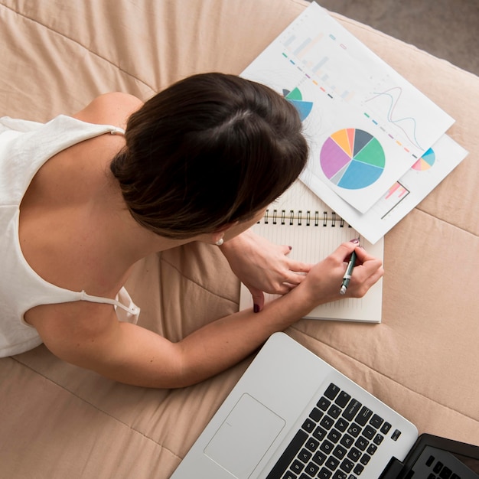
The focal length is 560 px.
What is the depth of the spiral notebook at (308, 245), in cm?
101.0
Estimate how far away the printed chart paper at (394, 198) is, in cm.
99.7
